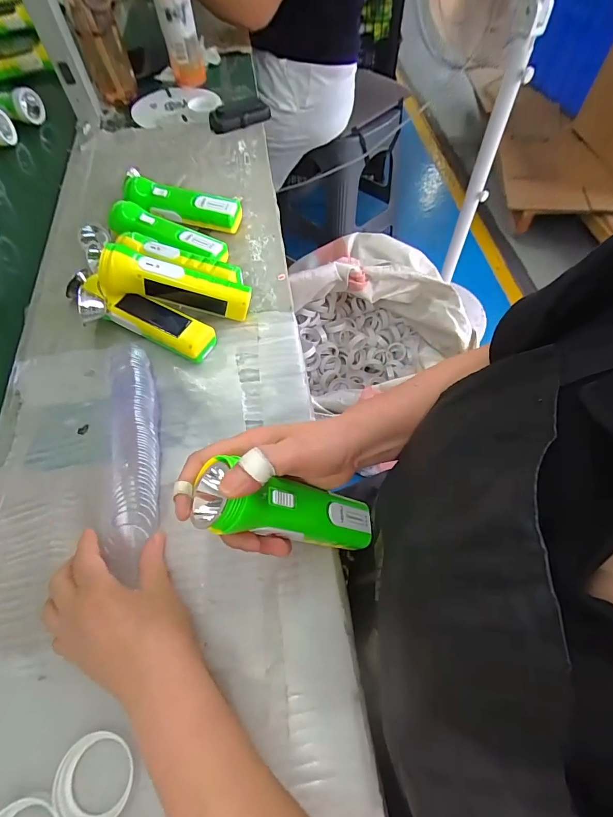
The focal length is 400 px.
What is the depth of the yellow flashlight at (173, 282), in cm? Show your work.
Edge pixels: (97, 266), (247, 314)
Physical size ≈ 18.0 cm
Apparent size = √((247 − 97)² + (314 − 266)²) = 157 px
Depth = focal length × physical size / apparent size = 400 × 18.0 / 157 = 45.9 cm
